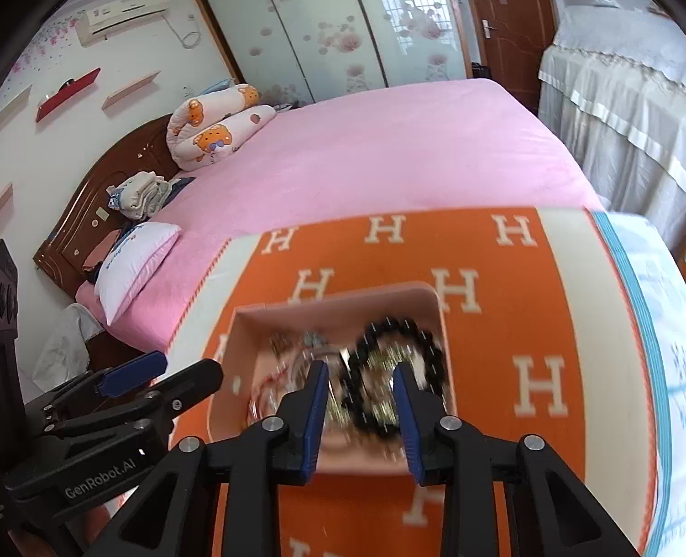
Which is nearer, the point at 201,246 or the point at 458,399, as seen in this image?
the point at 458,399

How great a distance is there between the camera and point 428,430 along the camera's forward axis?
0.074 metres

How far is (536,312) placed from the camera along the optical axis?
7.76 inches

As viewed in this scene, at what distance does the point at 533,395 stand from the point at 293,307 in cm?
20.2

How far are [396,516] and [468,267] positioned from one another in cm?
22.5

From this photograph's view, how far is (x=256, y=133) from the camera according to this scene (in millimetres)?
1603

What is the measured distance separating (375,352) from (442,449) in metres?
0.125

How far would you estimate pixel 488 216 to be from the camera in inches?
11.38

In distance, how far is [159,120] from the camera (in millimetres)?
1433

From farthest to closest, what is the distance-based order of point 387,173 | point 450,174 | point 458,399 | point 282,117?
point 282,117 → point 387,173 → point 450,174 → point 458,399

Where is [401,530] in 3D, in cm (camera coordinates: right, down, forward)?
(3.7, 16.6, 12.6)

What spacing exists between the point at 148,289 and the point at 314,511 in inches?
32.78

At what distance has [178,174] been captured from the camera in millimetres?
1579

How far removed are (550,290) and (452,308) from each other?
98mm

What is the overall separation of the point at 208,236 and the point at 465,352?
79.1 centimetres

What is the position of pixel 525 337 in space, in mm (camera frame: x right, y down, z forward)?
(147, 45, 188)

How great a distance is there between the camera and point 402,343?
0.677ft

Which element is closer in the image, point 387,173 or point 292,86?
point 387,173

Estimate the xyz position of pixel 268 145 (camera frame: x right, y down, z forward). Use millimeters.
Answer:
(-377, -672, 1263)

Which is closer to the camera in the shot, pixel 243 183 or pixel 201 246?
pixel 201 246

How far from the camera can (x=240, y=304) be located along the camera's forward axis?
12.70 inches

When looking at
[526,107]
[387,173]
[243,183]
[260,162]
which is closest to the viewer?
[387,173]

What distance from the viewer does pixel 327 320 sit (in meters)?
0.231
